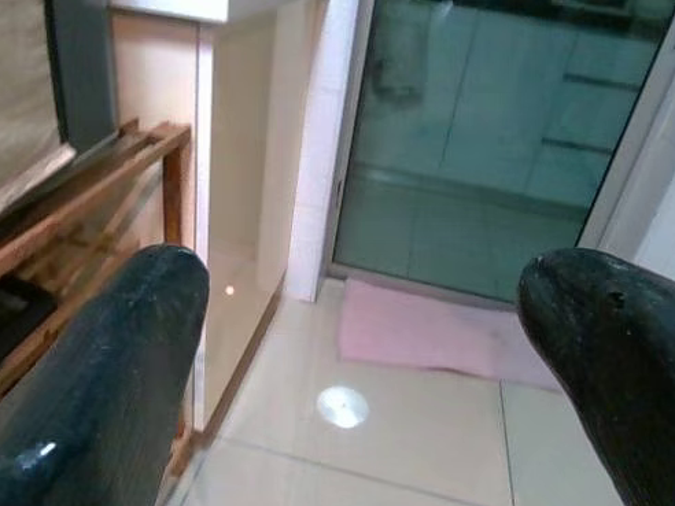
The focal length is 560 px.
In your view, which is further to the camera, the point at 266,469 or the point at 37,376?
the point at 266,469

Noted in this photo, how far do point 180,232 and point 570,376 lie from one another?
27.41 inches

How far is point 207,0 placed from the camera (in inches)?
23.08

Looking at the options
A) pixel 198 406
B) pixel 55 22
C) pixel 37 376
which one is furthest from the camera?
pixel 198 406

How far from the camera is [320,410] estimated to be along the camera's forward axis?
1.099m

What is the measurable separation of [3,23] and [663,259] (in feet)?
4.005

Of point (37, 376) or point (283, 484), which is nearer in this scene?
point (37, 376)

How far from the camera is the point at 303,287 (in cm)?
134.2

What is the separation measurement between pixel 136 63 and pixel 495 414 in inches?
37.53

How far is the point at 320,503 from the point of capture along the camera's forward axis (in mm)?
948

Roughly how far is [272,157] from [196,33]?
361 mm

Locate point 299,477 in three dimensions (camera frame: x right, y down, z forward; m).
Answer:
(-0.066, 0.390, 0.977)

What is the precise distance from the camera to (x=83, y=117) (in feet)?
1.568

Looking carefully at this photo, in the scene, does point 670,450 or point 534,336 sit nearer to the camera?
point 670,450

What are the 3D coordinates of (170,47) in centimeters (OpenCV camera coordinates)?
(-19.4, -24.0, 62.9)

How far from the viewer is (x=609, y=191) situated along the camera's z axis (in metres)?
1.253

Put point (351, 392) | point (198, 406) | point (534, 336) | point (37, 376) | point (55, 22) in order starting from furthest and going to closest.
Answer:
point (351, 392), point (198, 406), point (55, 22), point (534, 336), point (37, 376)

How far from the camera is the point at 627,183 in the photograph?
1.218 metres

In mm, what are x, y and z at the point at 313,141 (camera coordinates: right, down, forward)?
(-51, -238, 1170)

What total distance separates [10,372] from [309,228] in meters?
0.798

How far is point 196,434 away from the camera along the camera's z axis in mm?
973

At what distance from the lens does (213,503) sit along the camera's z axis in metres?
0.920

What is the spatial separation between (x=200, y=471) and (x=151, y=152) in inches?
23.98
